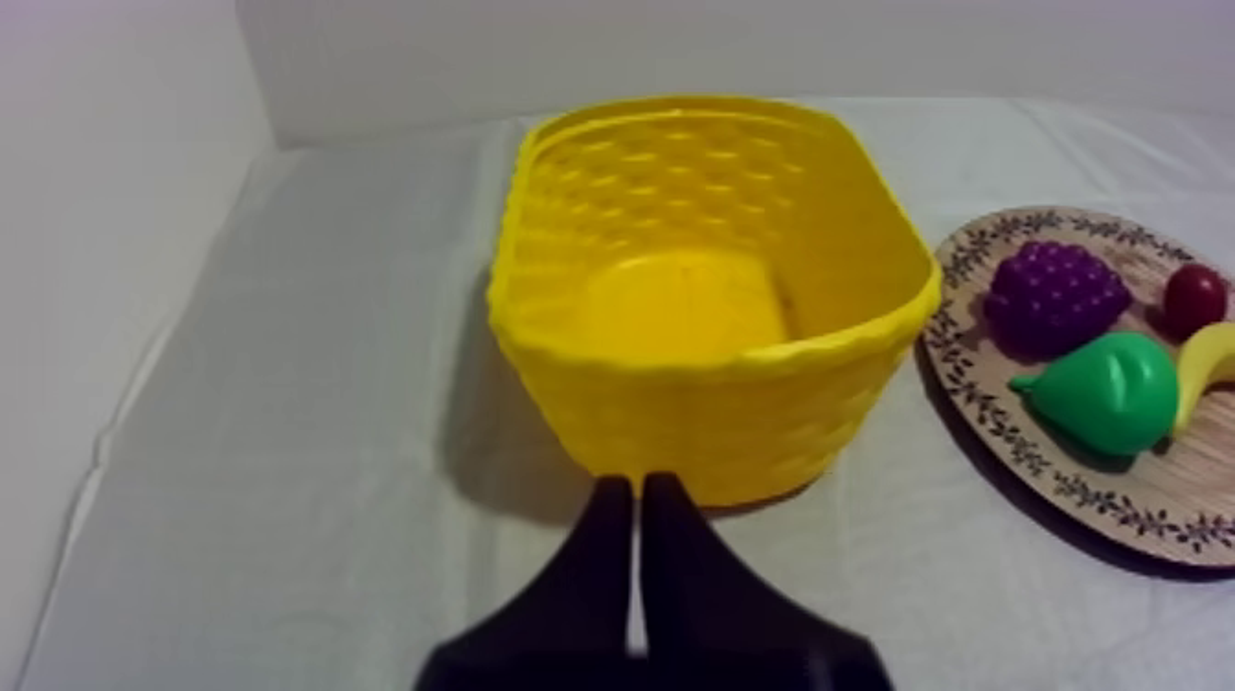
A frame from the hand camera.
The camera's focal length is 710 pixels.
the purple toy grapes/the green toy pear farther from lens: purple toy grapes
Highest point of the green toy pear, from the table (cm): 6.3
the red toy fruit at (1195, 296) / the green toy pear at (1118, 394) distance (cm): 16.4
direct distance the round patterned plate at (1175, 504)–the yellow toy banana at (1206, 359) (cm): 10.2
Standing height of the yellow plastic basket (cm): 11.3
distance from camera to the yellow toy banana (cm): 32.4
